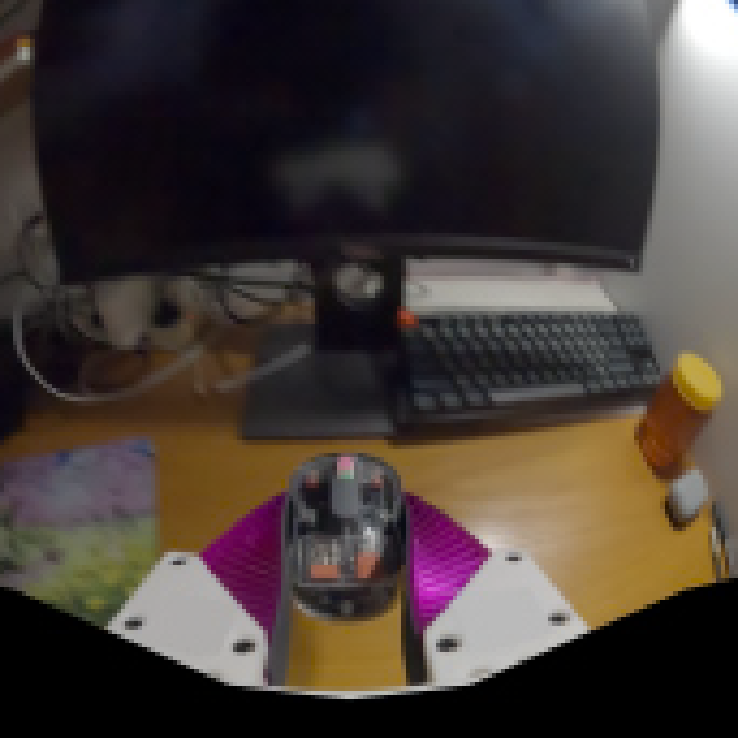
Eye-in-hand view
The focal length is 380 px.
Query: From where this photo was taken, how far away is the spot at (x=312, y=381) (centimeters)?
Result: Estimated at 41.9 centimeters.
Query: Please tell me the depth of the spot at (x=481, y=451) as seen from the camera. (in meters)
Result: Somewhere near 0.366 meters.
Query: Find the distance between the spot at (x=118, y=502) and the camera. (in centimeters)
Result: It's about 29.4 centimeters away.
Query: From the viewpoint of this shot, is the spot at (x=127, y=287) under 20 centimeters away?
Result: No
